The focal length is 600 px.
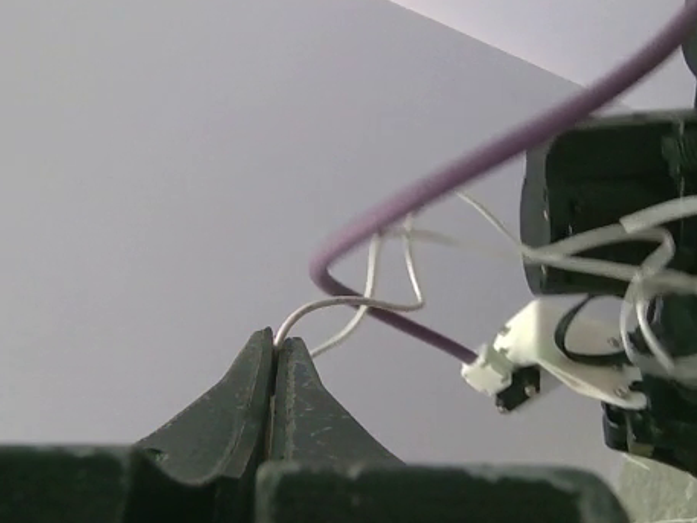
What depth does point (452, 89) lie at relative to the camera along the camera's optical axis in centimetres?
90.7

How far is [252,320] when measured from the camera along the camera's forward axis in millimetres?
738

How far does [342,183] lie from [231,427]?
747mm

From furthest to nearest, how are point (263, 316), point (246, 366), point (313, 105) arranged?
point (313, 105) → point (263, 316) → point (246, 366)

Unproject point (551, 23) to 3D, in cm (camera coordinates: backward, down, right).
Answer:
(-87.6, -33.7, 28.7)

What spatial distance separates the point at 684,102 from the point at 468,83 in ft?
1.032

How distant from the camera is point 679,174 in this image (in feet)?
0.741

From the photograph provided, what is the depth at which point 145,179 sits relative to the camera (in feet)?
2.534

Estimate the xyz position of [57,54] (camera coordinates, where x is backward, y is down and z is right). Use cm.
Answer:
(-81.1, -29.0, -40.7)

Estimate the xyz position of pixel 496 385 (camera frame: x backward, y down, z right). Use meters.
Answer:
(-0.304, 0.062, 0.074)

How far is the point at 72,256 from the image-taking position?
72.3 centimetres

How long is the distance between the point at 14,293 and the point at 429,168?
0.570 meters

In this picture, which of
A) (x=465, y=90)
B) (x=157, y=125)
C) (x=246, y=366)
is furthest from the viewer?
(x=465, y=90)

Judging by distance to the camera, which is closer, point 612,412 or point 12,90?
point 612,412

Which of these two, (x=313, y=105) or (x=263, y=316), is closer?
(x=263, y=316)

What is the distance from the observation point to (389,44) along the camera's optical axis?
912 millimetres

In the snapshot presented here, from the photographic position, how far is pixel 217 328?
727 mm

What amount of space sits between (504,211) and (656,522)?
42.2 centimetres

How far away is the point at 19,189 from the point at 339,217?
0.417 m

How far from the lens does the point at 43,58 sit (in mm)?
806

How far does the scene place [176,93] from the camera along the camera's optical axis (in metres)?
0.822

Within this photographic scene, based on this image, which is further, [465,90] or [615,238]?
[465,90]

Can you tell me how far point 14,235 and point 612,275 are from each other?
71.1 centimetres
